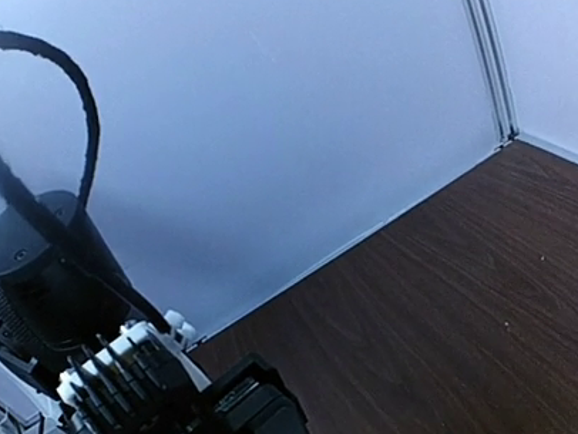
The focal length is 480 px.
### How much extra distance from the camera does pixel <487, 78> have compared with pixel <155, 87>? (in cm)
Roughly 17.6cm

### How far is pixel <575, 272> from me, looking through this camera? (in cm)
Roughly 49.9cm

### Which one is more distant from the lens: pixel <219, 17> or pixel <524, 389>?
Pixel <219, 17>

### Estimate depth: pixel <526, 43>. (in cm)
Roughly 65.1cm

